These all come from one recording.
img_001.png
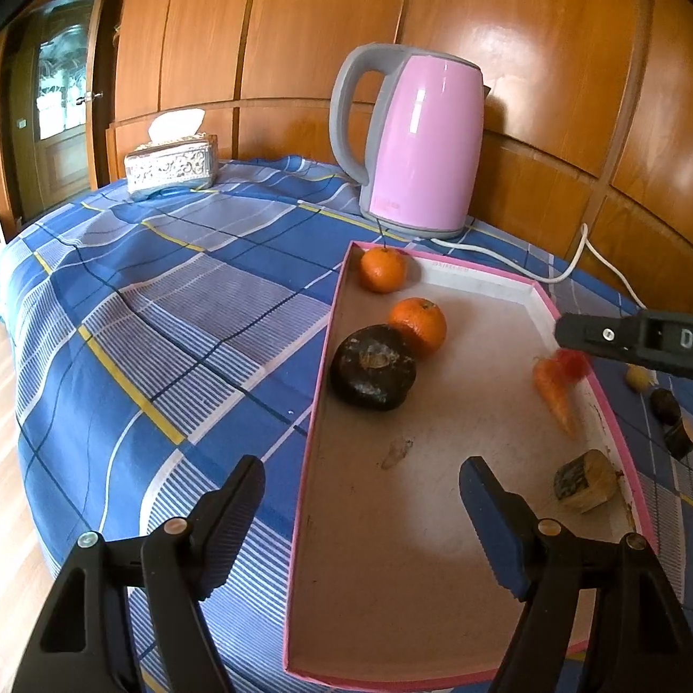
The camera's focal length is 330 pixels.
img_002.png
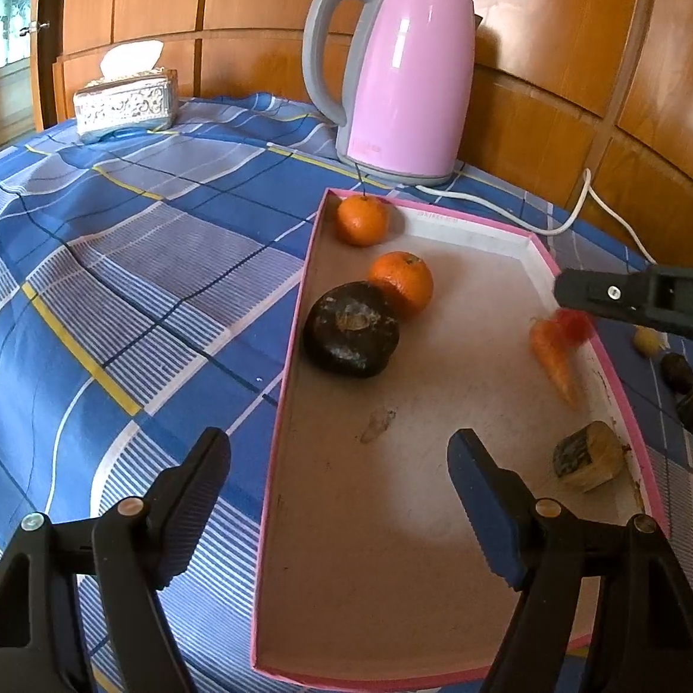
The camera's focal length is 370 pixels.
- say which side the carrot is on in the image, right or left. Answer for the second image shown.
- Right
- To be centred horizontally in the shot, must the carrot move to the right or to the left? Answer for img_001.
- Left
